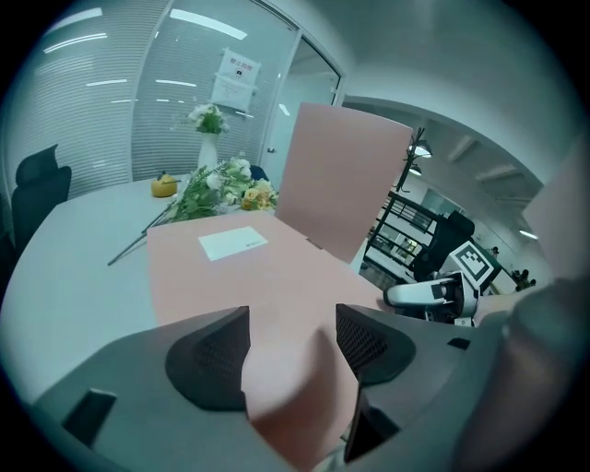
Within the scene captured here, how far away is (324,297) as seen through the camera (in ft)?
0.413

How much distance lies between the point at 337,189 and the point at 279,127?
90.14 inches

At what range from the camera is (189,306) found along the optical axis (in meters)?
0.096

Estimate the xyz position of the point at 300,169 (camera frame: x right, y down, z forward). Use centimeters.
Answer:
(1.6, -16.1, 30.1)

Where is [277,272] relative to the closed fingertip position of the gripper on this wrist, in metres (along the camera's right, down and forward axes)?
(-0.024, -0.020, 0.026)

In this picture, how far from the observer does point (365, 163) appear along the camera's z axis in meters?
0.237

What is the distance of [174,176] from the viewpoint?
1.989 feet

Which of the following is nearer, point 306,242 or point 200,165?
point 306,242

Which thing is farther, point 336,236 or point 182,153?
point 182,153

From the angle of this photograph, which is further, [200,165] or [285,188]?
[200,165]

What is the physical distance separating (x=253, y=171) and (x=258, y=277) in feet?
3.724

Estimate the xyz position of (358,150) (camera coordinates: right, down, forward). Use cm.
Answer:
(12.8, -17.3, 23.3)

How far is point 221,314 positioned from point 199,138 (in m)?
1.259

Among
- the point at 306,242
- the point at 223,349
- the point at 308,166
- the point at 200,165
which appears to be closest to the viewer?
the point at 223,349

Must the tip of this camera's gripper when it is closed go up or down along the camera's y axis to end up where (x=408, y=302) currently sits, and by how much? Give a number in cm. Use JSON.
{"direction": "down", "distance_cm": 2.3}

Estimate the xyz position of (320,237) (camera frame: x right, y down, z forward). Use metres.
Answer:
(0.068, -0.004, 0.342)

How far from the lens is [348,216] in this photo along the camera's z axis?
11.50 inches

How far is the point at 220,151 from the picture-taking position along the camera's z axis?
0.968m

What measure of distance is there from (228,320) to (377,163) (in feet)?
1.040

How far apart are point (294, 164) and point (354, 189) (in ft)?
0.483

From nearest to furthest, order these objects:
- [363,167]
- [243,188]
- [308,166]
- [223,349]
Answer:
[223,349] → [363,167] → [308,166] → [243,188]

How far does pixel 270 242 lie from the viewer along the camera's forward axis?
163mm

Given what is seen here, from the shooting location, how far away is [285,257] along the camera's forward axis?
15.0 cm

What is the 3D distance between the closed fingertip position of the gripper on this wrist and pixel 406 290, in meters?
0.135

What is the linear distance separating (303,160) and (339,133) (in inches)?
3.81

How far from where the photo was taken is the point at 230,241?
151 mm

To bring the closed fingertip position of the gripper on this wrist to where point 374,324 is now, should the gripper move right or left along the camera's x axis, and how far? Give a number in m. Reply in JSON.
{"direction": "right", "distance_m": 0.031}
